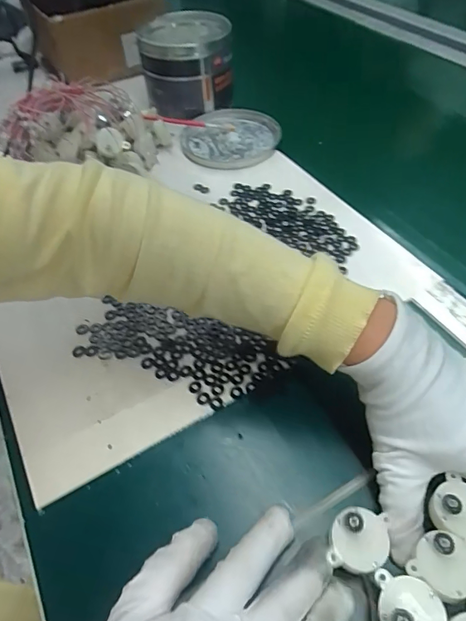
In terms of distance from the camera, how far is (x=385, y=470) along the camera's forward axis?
0.265m

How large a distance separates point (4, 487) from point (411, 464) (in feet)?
1.092

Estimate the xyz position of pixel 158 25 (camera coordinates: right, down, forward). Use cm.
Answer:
(-10.5, -40.4, 59.5)

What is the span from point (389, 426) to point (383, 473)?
30 mm

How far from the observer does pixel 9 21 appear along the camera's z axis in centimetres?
69.7

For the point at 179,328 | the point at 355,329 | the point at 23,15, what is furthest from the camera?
the point at 23,15

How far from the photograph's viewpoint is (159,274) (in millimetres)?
268

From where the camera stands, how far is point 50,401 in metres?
0.336

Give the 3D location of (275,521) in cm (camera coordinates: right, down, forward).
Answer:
(2.6, 12.8, 26.2)

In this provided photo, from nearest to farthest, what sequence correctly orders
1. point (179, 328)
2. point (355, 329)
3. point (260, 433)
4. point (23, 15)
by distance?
point (355, 329), point (260, 433), point (179, 328), point (23, 15)

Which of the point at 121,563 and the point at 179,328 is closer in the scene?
the point at 121,563

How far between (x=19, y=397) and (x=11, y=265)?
132 millimetres

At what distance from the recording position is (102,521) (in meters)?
0.286

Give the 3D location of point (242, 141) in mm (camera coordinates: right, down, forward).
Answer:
(13, -223, 557)

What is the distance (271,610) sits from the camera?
0.224 meters

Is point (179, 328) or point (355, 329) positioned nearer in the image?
point (355, 329)

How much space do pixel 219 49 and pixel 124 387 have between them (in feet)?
1.427

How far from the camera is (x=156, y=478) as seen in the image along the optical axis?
300 millimetres

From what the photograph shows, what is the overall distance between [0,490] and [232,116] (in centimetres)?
51.7

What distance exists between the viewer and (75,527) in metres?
0.283

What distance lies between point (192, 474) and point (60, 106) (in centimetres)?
42.8

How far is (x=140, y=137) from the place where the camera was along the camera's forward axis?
0.526 m
